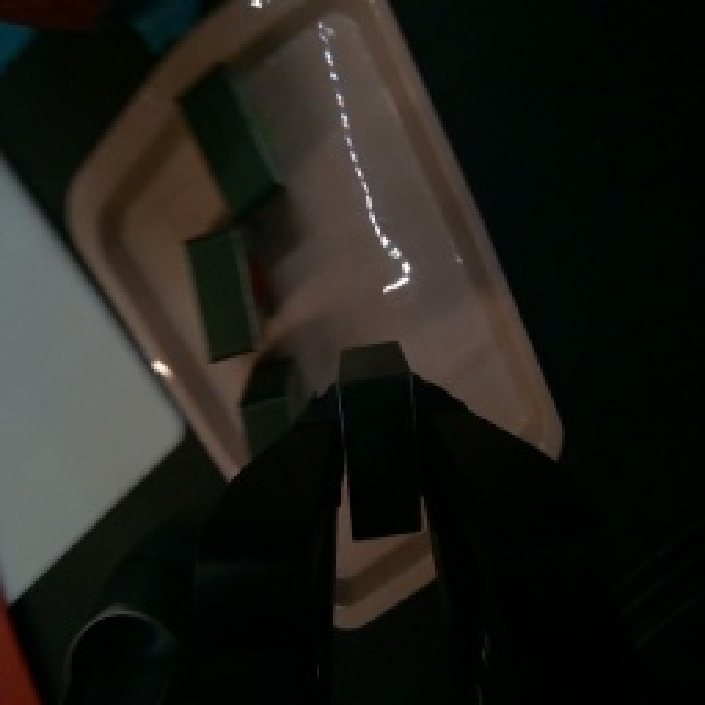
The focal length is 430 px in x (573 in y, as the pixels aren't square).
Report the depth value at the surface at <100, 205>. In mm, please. Approximately 176 mm.
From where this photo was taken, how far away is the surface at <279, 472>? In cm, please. Approximately 9.1 cm.
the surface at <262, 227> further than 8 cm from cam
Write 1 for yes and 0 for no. 1
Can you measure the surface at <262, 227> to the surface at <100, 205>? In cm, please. Approximately 6.6 cm.
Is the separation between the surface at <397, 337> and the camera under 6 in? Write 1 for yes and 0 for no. 0
